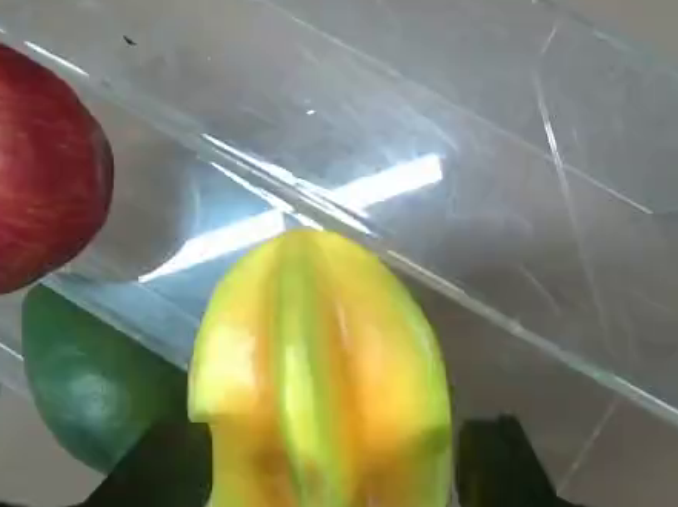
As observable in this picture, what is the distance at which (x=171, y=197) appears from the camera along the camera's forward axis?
0.320 m

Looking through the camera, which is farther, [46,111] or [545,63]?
[545,63]

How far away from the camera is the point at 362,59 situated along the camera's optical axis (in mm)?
301

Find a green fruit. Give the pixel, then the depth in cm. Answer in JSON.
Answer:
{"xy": [100, 381], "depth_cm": 24.0}

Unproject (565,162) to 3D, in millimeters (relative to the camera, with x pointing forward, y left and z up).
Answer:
(287, -112, 45)

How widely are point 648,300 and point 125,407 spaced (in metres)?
0.243

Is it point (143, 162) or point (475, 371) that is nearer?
point (475, 371)

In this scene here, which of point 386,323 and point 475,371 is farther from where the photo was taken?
point 475,371

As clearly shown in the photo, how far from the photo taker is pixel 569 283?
289 mm

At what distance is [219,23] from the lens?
312mm

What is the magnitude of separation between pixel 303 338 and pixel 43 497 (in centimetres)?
27.0

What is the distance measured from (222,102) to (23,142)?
6.14 inches

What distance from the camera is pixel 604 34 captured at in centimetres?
28.1

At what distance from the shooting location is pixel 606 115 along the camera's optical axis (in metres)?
0.283

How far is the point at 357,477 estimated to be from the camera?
153mm

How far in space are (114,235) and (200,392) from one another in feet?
0.625

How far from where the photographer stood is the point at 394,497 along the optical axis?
158mm

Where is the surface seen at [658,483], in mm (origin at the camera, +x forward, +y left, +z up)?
(286, -159, -115)
